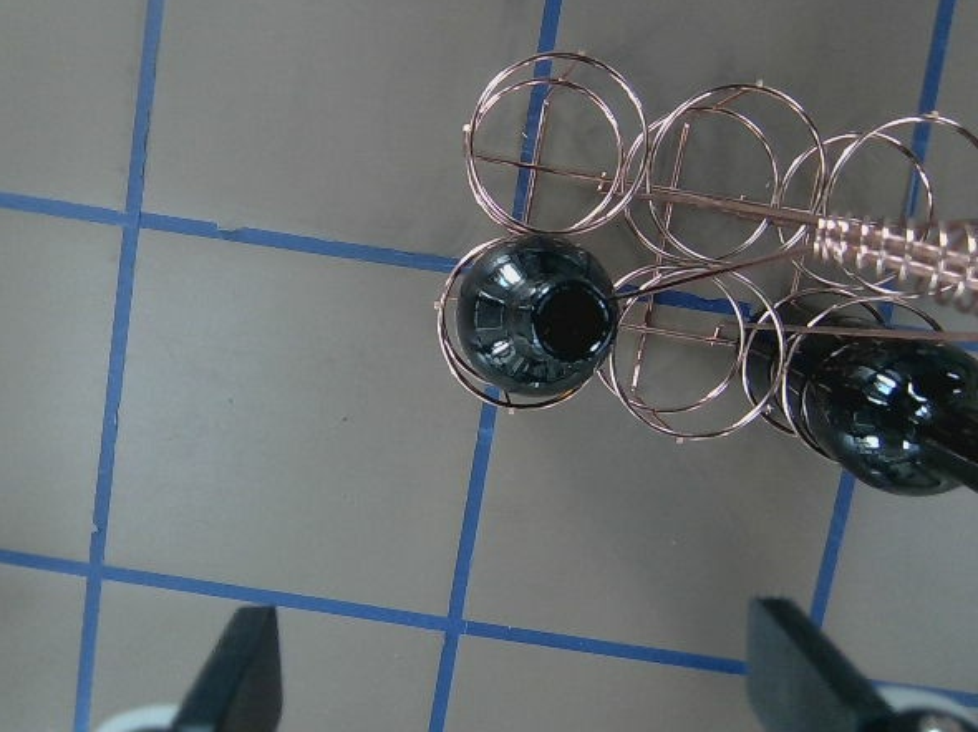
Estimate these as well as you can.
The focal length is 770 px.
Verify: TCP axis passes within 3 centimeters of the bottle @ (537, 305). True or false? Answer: False
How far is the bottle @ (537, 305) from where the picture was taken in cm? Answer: Approximately 23.8 centimeters
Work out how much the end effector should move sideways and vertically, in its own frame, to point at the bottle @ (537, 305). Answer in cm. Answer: Right 1.5 centimeters, up 6.0 centimeters
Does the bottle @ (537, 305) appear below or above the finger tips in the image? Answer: Above
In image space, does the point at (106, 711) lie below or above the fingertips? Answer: Below
